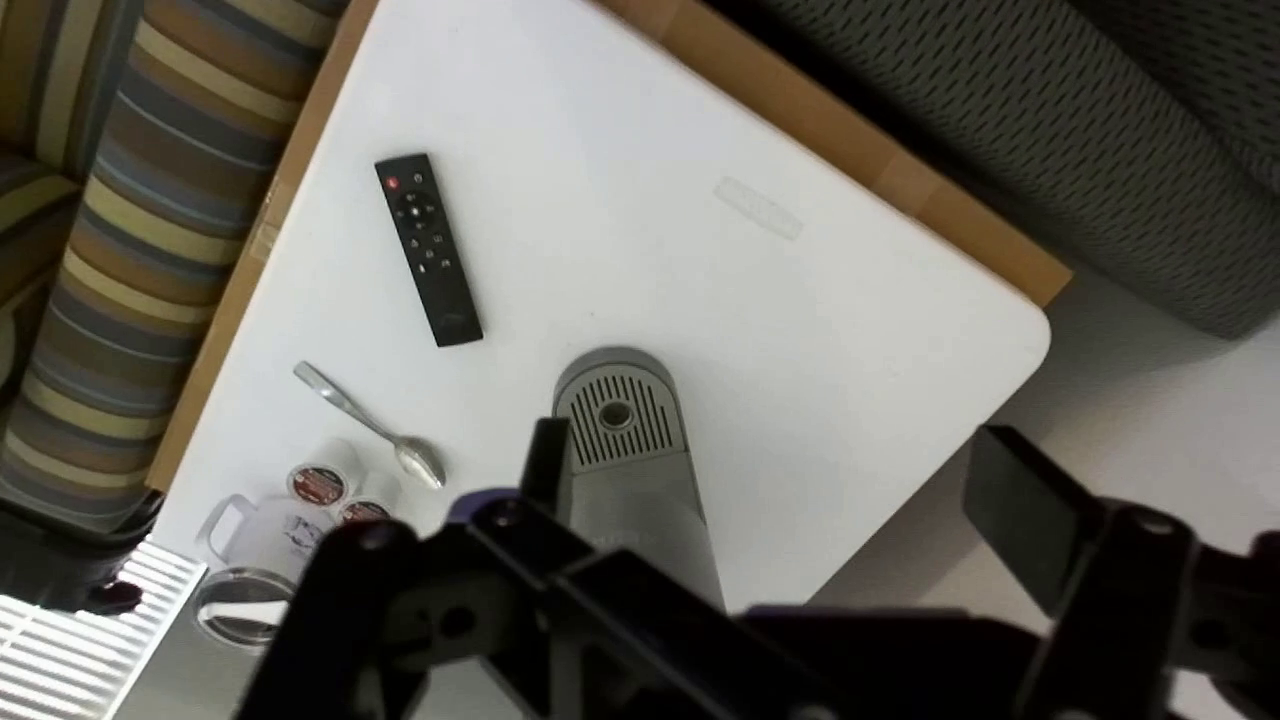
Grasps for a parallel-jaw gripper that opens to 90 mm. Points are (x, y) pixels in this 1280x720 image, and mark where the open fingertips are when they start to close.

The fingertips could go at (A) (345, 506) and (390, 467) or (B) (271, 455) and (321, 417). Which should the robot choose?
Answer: A

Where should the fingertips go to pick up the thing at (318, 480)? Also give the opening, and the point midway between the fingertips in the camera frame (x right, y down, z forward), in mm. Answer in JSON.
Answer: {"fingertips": [[378, 465], [397, 508]], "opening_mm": 49, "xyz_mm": [-223, 108, 647]}

